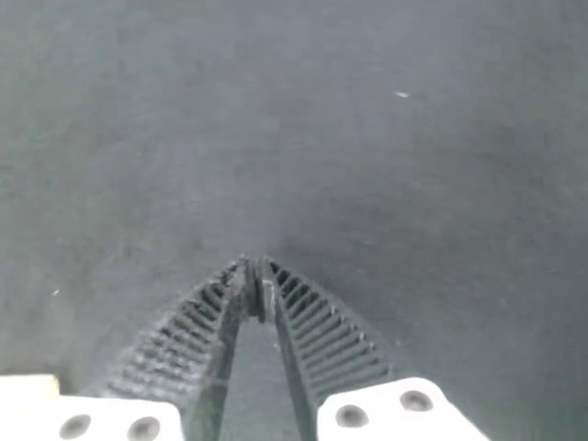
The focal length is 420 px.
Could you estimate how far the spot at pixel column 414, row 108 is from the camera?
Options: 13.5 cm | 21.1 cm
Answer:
13.5 cm
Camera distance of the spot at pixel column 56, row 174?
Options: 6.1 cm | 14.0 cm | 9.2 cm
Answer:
14.0 cm
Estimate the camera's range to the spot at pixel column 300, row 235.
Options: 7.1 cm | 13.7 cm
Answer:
13.7 cm
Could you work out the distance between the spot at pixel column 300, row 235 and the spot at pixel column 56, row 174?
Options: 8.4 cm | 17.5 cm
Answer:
8.4 cm
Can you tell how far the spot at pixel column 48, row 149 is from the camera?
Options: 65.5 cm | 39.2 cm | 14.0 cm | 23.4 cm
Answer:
14.0 cm
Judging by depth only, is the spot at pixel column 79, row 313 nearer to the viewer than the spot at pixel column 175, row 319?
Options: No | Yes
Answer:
No
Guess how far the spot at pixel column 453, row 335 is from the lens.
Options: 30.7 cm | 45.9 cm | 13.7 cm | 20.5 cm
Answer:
13.7 cm
